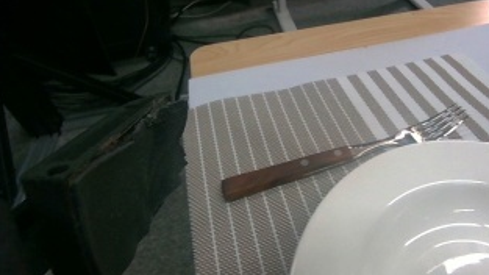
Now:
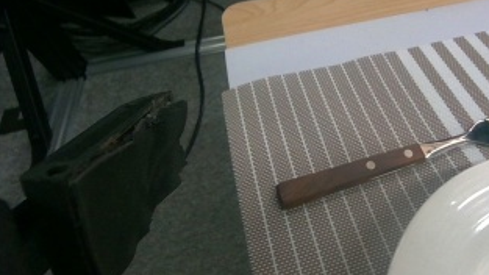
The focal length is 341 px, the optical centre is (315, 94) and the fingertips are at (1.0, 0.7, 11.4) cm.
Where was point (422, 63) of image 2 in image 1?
[358, 86]
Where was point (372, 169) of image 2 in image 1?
[305, 166]
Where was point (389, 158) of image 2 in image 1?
[321, 157]
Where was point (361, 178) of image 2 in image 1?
[296, 174]
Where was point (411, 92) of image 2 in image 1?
[347, 109]
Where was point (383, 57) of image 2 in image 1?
[325, 82]
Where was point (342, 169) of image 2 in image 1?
[280, 166]
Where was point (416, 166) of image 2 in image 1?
[346, 164]
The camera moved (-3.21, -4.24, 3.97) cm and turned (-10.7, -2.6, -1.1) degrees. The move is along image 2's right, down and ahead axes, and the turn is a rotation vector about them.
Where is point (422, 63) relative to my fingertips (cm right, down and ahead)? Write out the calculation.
Same point in image 1: (358, 86)
Lens distortion: small
With the camera's turn undone = (358, 86) rotated by (10.7, 2.6, 1.1) degrees = (376, 22)
Shift in x = 376 - 422 = -46 px
Pixels from centre = 376 - 315 = 61 px
Depth = (focal length × move right - pixels from centre × move ahead) / shift = (341 × (-3.21) - 61 × 3.97) / (-46) = (-1094.61 - 242.17) / (-46) = -1336.78 / (-46) = 29.1 cm
Right of the camera = (x - centre x) × depth / focal length = (422 - 315) × 29.1 / 341 = 9.1 cm
Down from the camera = (y - centre y) × depth / focal length = (63 - 94) × 29.1 / 341 = -2.6 cm
From the fingertips = (right, down, depth) - fingertips = (9.1, -2.6, 29.1) - (1.0, 0.7, 11.4) = (8.1, -3.3, 17.7) cm
If I closed now, would that point be between the fingertips? no
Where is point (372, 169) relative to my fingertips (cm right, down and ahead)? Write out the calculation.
Same point in image 1: (305, 166)
Lens distortion: small
With the camera's turn undone = (305, 166) rotated by (10.7, 2.6, 1.1) degrees = (320, 101)
Shift in y = 101 - 169 = -68 px
Pixels from centre = 101 - 94 = 7 px
Depth = (focal length × move down - pixels from centre × move ahead) / shift = (341 × (-4.24) - 7 × 3.97) / (-68) = (-1445.84 - 27.79) / (-68) = -1473.63 / (-68) = 21.7 cm
Right of the camera = (x - centre x) × depth / focal length = (372 - 315) × 21.7 / 341 = 3.6 cm
Down from the camera = (y - centre y) × depth / focal length = (169 - 94) × 21.7 / 341 = 4.8 cm
From the fingertips = (right, down, depth) - fingertips = (3.6, 4.8, 21.7) - (1.0, 0.7, 11.4) = (2.6, 4.1, 10.3) cm
If I closed now, would that point be between the fingertips? no
